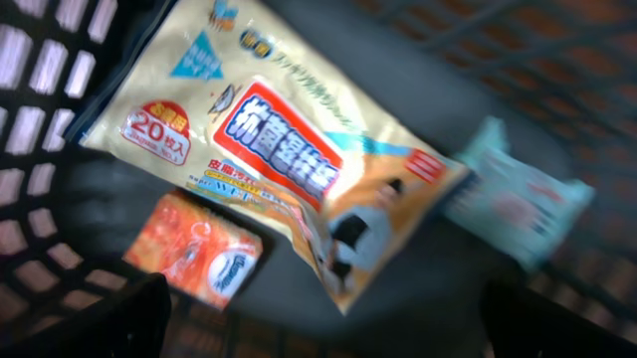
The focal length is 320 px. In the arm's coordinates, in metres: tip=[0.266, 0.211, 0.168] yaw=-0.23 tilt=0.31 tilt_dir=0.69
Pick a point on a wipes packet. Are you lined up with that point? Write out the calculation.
Wipes packet: at (298, 170)
Going straight down, the gripper lands at: (284, 197)
Offset right in the image ~ 0.008 m
Offset up in the image ~ 0.016 m
Image right, in the arm's axes = (cos(yaw), sin(yaw)) = (cos(-0.23), sin(-0.23)) = (0.974, -0.228)
Image up, in the arm's axes = (-sin(yaw), cos(yaw)) = (0.228, 0.974)
Move = offset right * image right + offset up * image up = 0.008 * (0.974, -0.228) + 0.016 * (0.228, 0.974) = (0.011, 0.014) m
New position = tip + move = (0.266, 0.211) + (0.011, 0.014) = (0.277, 0.225) m
Length of the move = sqrt(0.011**2 + 0.014**2) = 0.018 m
Lined up (within 0.02 m)? 0.018 < 0.02, so yes
